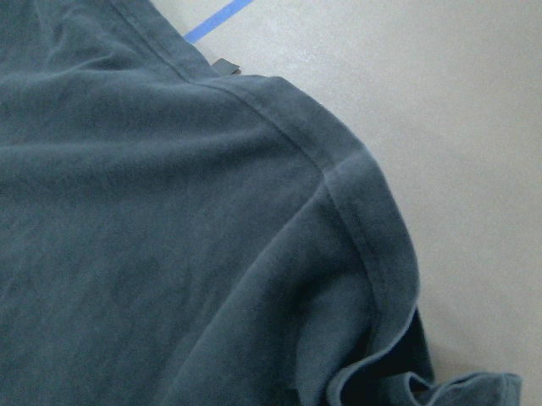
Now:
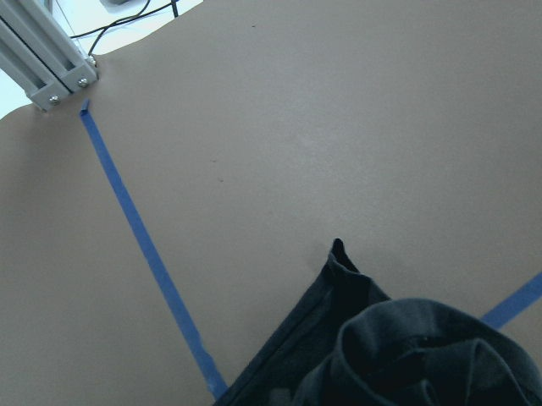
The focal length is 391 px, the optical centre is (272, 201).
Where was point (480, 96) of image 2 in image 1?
out of view
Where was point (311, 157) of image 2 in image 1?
out of view
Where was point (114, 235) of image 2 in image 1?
out of view
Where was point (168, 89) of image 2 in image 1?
out of view
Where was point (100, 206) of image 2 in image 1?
out of view
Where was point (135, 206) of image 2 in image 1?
out of view
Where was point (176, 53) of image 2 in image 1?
out of view
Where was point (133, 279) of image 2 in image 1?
out of view
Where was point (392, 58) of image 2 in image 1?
out of view
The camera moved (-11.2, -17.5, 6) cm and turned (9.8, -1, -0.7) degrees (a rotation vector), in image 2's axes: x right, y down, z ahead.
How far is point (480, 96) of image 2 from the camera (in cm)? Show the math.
Same point in image 1: out of view, so can't triangulate
Depth by eye ≈ 29.2 cm
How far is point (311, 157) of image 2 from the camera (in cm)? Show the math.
Same point in image 1: out of view, so can't triangulate
Depth by eye ≈ 30.1 cm
